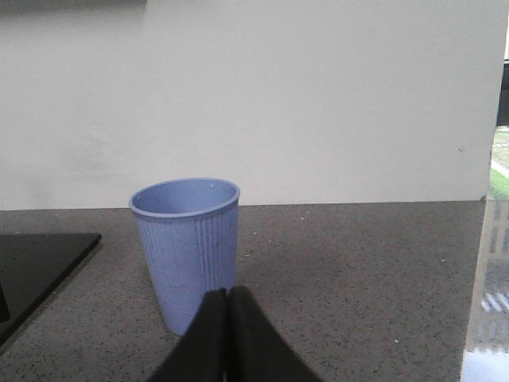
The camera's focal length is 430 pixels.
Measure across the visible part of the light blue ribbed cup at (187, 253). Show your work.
Physical span: about 6.8 cm
Edge pixels: (148, 265), (236, 239)
Span in the image = sqrt((236 - 148)^2 + (265 - 239)^2) = 92 px
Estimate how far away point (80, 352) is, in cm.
33.2
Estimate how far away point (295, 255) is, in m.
0.466
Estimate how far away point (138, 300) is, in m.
0.399
